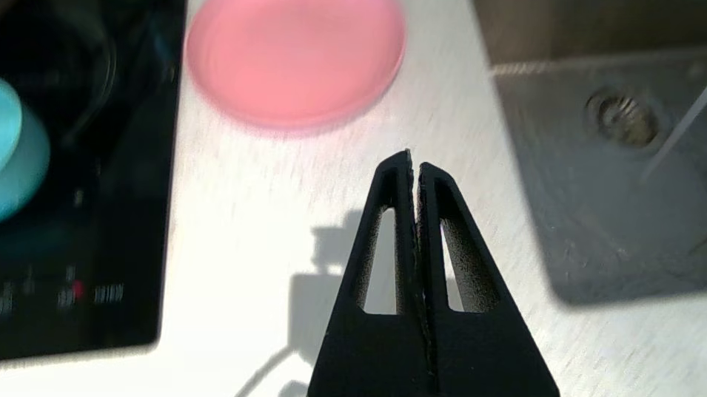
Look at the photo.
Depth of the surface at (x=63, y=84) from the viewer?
around 0.445 metres
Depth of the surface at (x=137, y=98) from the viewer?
around 0.436 metres
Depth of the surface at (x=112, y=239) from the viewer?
around 0.379 metres
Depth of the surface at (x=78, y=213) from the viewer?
around 0.388 metres
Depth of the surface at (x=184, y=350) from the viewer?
around 0.349 metres
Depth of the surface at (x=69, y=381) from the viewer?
around 0.342 metres
